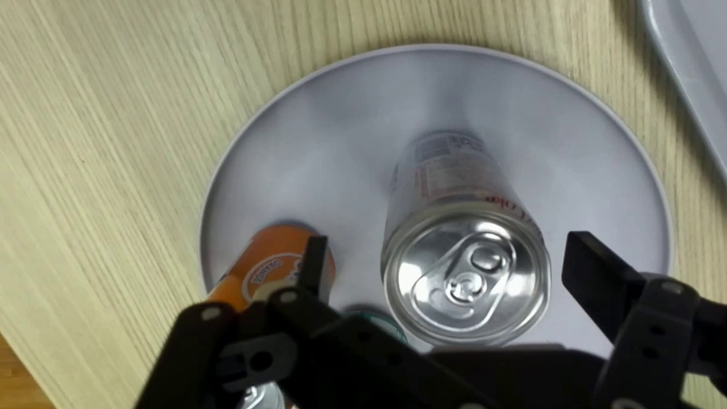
In terms of distance to the camera, between point (676, 340) and point (624, 231) the larger belongs to point (624, 231).
In terms of distance to the camera, between point (245, 222) and point (266, 396) the larger belongs to point (245, 222).
In terms of distance to the camera, between point (105, 15) and point (495, 219) the larger belongs to point (105, 15).
